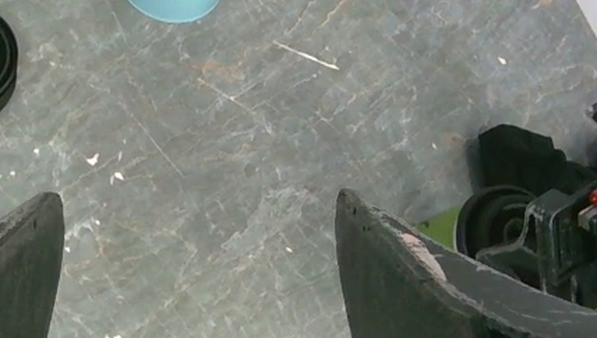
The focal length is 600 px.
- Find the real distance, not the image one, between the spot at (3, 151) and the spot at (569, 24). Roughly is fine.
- ~25 inches.
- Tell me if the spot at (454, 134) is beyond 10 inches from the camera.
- Yes.
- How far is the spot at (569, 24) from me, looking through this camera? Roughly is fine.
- ~29 inches.
